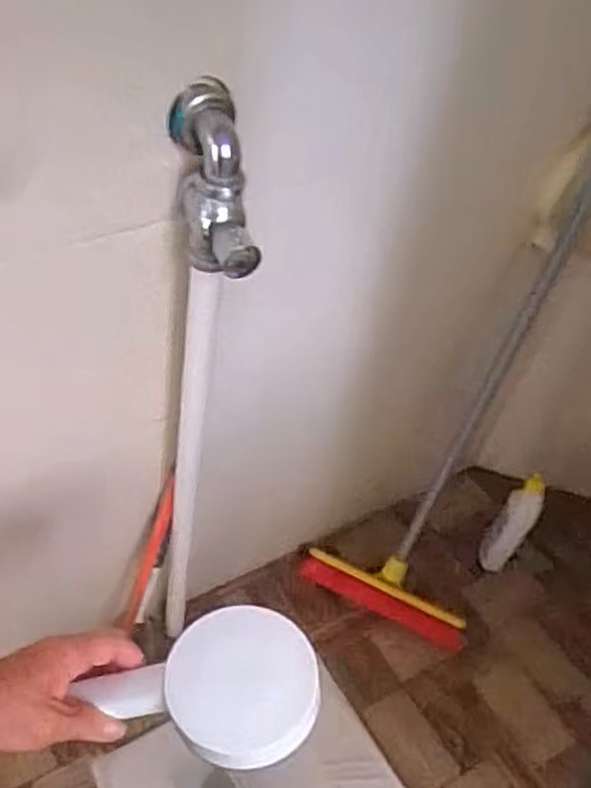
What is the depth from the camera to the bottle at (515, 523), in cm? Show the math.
Edges: (542, 477), (484, 571)
Real size across the line of sight ≈ 20.2 cm
Size in pixels = √((542 - 484)² + (571 - 477)²) = 110 px
Focal length ≈ 760 px
Distance = focal length · real size / size in pixels = 760 · 20.2 / 110 = 139.6 cm
